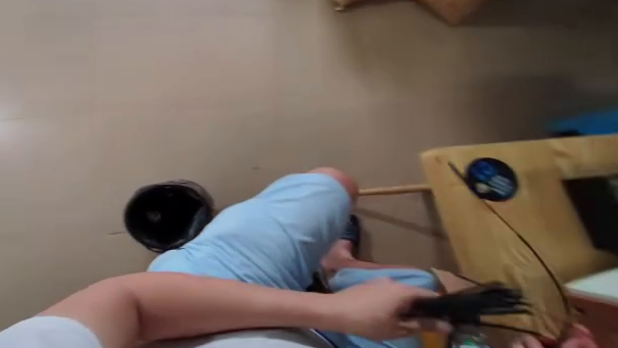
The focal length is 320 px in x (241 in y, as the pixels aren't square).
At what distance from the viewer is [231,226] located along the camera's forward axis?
513 millimetres

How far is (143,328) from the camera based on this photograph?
1.019ft

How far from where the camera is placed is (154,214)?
1054mm

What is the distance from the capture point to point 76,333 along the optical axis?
0.226 metres

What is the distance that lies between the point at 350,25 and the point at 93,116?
4.726 ft

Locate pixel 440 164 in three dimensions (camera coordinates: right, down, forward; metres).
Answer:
(0.211, -0.025, 0.619)

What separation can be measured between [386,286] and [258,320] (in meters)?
0.158

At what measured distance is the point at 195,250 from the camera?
48.8cm

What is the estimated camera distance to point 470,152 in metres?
0.638

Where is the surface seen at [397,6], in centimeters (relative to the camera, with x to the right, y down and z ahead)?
(44.6, -115.4, 172.3)

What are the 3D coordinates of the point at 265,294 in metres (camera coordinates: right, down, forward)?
(-0.053, 0.182, 0.387)

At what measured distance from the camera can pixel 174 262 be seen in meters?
0.469

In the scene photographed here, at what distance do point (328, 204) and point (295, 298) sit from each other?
21.0 centimetres

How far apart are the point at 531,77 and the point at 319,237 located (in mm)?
2036

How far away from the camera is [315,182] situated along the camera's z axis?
1.902ft

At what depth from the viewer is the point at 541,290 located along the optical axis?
62.9 centimetres

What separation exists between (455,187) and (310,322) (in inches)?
15.22
